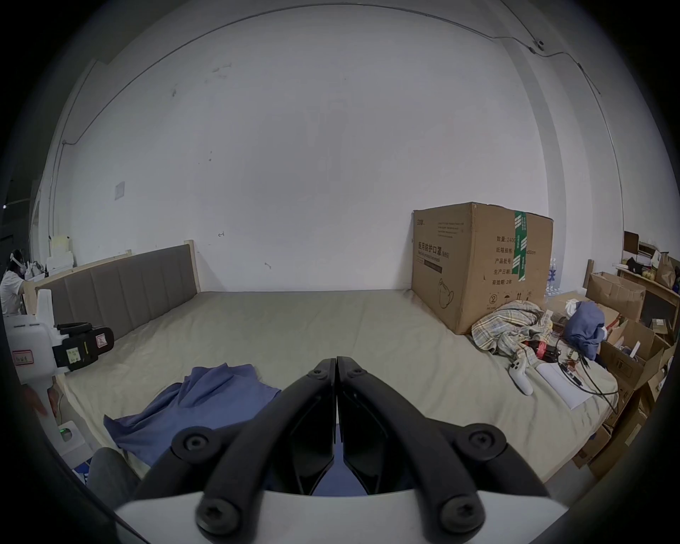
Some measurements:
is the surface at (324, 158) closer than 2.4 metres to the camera yep
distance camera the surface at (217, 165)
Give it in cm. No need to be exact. 107 centimetres
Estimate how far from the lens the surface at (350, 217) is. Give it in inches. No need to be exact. 46 inches
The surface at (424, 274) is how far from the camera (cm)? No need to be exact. 102 centimetres
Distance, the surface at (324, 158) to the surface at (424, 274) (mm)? 883 millimetres
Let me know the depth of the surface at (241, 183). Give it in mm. 1111 millimetres
